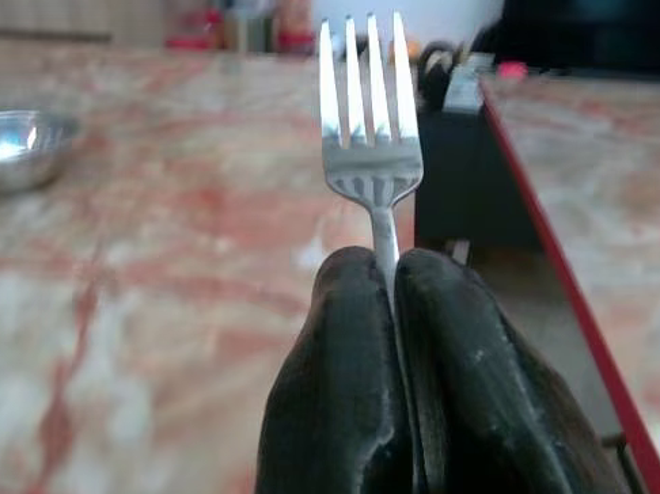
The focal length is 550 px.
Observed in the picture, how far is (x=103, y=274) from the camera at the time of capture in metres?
0.339

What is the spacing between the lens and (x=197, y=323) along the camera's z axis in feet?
0.989

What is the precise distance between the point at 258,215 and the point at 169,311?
0.425 ft

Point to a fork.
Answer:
(372, 164)

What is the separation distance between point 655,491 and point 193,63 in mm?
865

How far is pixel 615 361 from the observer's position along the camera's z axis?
287mm

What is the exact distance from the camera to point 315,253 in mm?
371

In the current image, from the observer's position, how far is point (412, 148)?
5.04 inches

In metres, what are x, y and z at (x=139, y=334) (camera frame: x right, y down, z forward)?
(-0.101, 0.046, 0.292)

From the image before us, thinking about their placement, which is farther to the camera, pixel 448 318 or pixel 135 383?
pixel 135 383

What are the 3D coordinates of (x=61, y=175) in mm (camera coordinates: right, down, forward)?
(-228, -61, 466)

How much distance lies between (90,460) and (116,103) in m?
0.550

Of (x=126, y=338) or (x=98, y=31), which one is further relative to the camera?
(x=98, y=31)

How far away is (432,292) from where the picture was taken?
0.075m

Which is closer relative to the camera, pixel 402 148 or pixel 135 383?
pixel 402 148

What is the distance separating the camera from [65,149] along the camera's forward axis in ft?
1.386

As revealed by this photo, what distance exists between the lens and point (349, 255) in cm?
9.2

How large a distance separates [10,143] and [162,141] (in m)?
0.135
